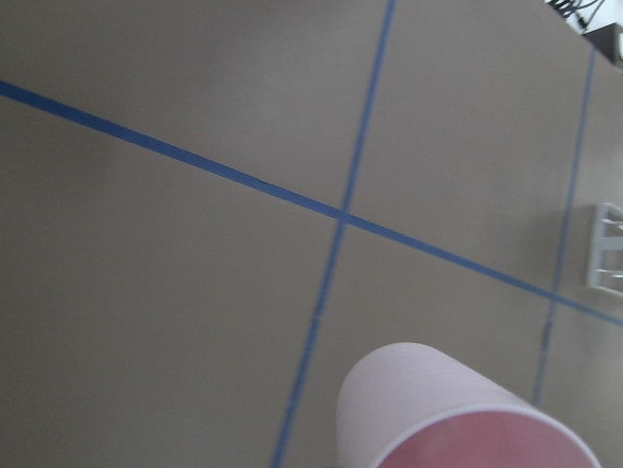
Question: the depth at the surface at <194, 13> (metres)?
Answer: approximately 0.410 metres

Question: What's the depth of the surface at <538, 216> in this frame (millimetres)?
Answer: approximately 602 millimetres

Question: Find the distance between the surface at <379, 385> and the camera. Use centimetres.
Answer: approximately 18.1 centimetres

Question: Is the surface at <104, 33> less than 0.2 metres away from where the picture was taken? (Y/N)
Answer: N

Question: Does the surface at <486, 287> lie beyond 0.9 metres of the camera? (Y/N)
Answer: N

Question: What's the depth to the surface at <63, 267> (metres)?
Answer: approximately 0.346 metres

